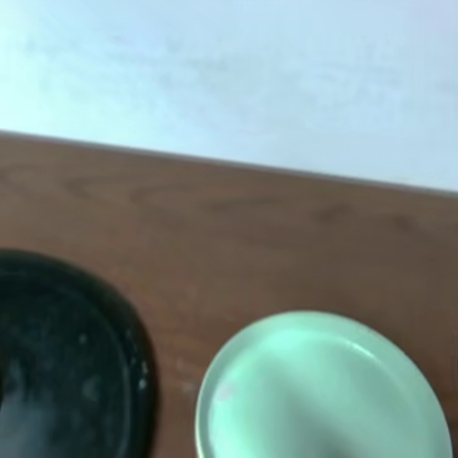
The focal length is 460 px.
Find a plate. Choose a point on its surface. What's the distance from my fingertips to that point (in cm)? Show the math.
Where the fingertips would meet: pixel (216, 369), depth ≈ 9.5 cm
Plate: pixel (314, 381), depth ≈ 38.8 cm
Forward = object depth − fingertip depth = 38.8 − 9.5 = 29.3 cm
Right of the fingertips ≈ 8.2 cm
Down from the fingertips ≈ 11.8 cm
Distance = √(forward² + right² + down²) = √(29.3² + 8.2² + 11.8²) = 32.6 cm
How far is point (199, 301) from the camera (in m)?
0.468
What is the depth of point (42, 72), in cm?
64.5
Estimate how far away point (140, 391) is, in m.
0.373
